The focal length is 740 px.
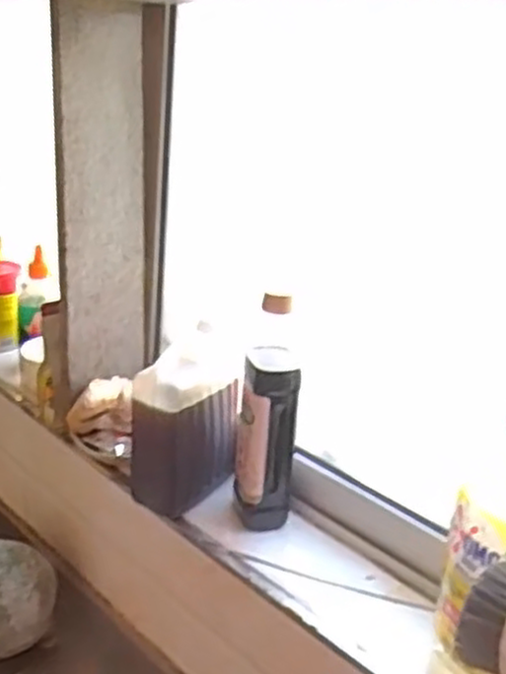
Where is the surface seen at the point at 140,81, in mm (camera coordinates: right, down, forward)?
(-127, -288, 816)

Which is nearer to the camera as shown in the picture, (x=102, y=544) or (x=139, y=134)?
(x=139, y=134)

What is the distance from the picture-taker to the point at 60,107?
0.759m

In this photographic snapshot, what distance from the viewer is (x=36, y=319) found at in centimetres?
104.4

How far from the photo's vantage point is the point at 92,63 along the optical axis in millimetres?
781

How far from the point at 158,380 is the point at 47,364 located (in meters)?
0.252

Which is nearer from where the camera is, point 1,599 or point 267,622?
point 267,622

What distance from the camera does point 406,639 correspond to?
658 millimetres

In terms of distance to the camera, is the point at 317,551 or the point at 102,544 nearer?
the point at 317,551

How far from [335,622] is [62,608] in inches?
15.56

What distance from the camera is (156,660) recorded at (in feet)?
2.768

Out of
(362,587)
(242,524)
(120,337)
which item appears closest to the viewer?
(362,587)

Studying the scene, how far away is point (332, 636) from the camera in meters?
0.654

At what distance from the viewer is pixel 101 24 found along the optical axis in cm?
76.9

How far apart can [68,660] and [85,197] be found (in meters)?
0.517

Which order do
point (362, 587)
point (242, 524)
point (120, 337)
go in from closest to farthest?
point (362, 587) < point (242, 524) < point (120, 337)

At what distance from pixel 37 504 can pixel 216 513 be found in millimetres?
340

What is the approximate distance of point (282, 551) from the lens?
739mm

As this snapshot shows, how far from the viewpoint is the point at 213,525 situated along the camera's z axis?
2.563 feet

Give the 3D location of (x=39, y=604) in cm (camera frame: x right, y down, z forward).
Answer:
(-23.1, 28.8, 85.6)

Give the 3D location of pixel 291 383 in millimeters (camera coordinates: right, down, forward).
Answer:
(37, 43, 721)

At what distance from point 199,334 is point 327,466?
0.189 meters

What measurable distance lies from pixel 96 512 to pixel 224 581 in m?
0.229
